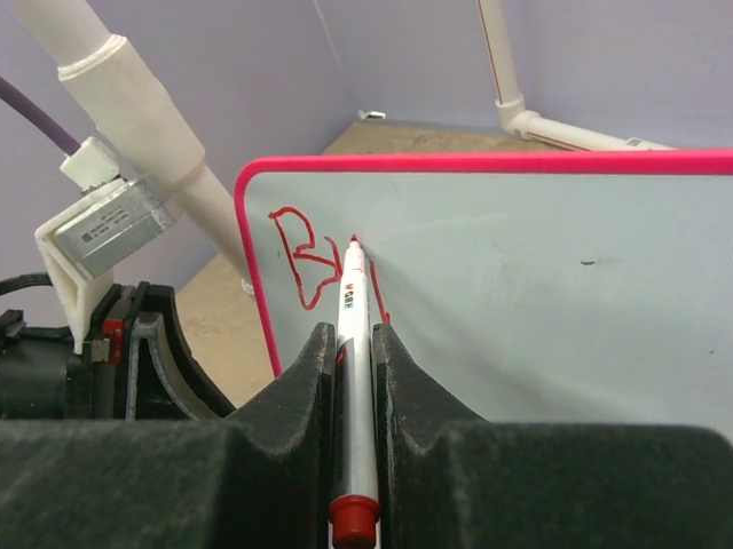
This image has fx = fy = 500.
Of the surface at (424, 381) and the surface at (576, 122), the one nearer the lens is the surface at (424, 381).
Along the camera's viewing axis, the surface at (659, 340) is 15.5 centimetres out.
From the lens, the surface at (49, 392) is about 20.9 centimetres away.
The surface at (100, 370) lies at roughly 20.8 centimetres from the camera.
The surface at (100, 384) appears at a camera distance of 20.9 centimetres.
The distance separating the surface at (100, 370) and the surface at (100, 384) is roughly 0.7 centimetres.
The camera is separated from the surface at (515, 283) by 17.6 centimetres.
